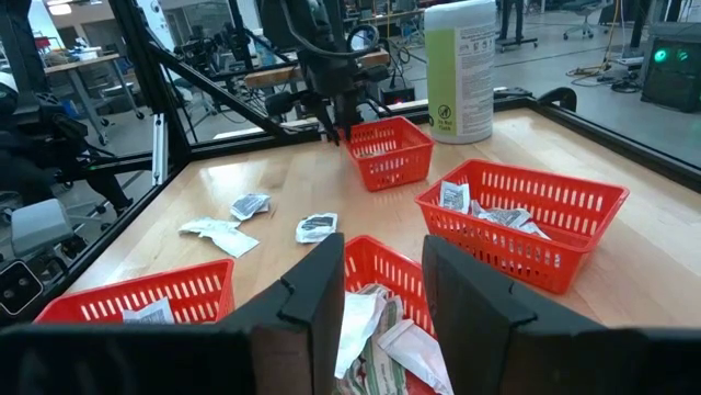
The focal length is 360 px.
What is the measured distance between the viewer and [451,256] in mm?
89

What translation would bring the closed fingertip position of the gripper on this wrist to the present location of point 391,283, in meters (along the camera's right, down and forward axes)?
(0.022, 0.051, 0.184)

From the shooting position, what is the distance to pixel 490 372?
67mm

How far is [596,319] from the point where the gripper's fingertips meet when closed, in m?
0.240

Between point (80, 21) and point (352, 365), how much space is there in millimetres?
4482

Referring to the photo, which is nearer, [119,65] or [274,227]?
[274,227]

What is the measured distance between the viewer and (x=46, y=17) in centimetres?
318.5

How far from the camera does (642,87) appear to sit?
87.32 inches

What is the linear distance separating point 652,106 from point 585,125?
2.175 m

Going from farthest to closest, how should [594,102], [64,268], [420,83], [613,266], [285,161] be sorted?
1. [420,83]
2. [594,102]
3. [285,161]
4. [64,268]
5. [613,266]

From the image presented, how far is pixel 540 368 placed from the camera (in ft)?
0.171

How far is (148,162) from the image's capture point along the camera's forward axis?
27.10 inches

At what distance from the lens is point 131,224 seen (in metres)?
0.527

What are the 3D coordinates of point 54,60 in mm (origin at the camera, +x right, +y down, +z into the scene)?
(-2577, -1194, 3058)

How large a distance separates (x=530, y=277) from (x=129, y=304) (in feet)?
1.118

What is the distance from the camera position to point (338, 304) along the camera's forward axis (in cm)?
8.9

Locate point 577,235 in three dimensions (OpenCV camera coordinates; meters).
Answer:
(0.220, 0.035, 0.344)

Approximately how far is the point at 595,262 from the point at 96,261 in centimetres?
55.9

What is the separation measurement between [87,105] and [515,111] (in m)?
3.788

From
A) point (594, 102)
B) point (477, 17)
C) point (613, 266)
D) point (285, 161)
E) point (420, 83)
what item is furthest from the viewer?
point (420, 83)

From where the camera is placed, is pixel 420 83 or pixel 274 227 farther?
pixel 420 83

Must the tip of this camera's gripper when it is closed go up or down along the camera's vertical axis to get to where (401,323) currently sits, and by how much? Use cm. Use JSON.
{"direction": "down", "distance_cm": 7.7}

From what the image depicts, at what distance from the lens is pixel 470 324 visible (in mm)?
74

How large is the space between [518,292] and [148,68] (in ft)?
2.512

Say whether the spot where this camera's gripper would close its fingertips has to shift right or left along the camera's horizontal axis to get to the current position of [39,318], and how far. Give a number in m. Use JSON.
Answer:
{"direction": "left", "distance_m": 0.247}

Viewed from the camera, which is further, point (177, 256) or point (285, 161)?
point (285, 161)

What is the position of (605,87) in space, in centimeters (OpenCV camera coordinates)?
(184.4, -81.1, 256.6)
